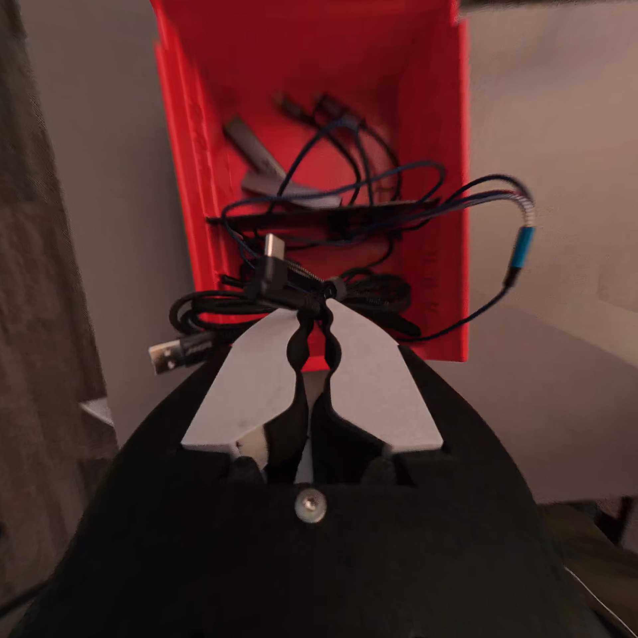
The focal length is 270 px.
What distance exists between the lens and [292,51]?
22.9cm

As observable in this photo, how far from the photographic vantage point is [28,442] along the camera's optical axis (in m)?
1.107

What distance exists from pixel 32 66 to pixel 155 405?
1.226ft

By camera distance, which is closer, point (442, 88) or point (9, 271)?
point (442, 88)

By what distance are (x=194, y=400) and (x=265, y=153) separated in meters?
0.282

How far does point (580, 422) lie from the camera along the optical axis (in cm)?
34.3

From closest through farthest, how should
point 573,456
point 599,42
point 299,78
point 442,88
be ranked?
point 442,88 → point 299,78 → point 599,42 → point 573,456

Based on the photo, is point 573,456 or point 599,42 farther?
point 573,456

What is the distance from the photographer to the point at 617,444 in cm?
34.8

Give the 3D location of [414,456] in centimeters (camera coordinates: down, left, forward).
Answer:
(3.2, -2.2, 6.2)

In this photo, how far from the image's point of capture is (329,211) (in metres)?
0.228

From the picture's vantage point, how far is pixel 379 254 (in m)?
0.306

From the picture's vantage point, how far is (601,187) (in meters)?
0.302

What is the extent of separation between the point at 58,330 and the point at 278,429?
55.40 inches

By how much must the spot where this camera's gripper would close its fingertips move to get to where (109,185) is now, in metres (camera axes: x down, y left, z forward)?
(-0.135, 0.225, 0.145)

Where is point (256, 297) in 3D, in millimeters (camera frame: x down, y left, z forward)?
(-7, 22, 94)

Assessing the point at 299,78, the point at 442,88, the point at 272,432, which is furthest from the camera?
the point at 299,78

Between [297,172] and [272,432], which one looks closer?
[272,432]

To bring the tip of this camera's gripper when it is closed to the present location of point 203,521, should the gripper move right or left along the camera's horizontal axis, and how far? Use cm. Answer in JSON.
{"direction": "left", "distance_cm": 2.0}

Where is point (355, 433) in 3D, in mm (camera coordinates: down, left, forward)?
(29, -9, 67)

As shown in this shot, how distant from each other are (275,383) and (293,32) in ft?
0.920

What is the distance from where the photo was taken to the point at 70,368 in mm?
1072

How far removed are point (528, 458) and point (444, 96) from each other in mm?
421

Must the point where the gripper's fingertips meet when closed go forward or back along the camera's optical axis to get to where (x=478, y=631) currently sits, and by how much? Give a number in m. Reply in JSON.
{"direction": "back", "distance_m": 0.107}

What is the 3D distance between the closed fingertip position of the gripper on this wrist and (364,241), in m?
0.187

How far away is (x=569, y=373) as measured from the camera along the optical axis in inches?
13.15
